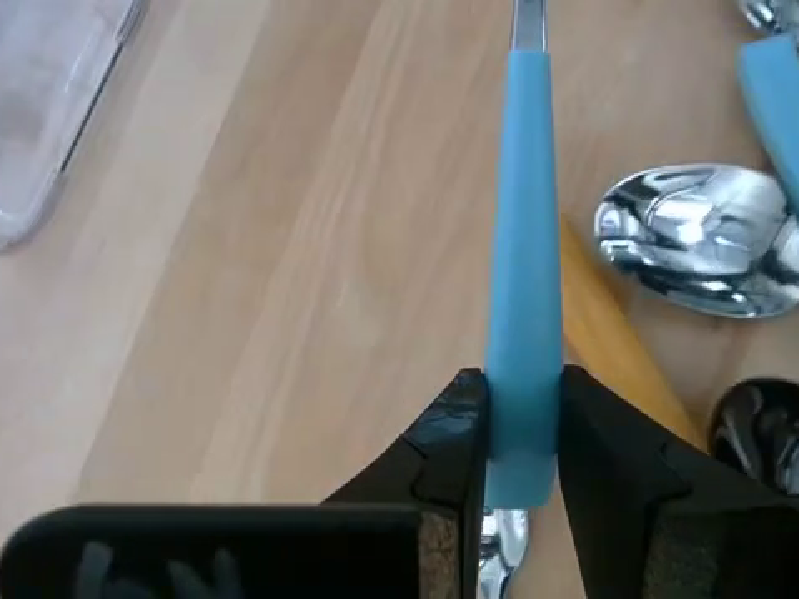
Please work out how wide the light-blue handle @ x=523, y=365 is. Roughly 13 mm
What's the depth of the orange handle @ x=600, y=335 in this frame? Roughly 151 mm
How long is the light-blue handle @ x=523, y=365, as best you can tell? Roughly 87 mm
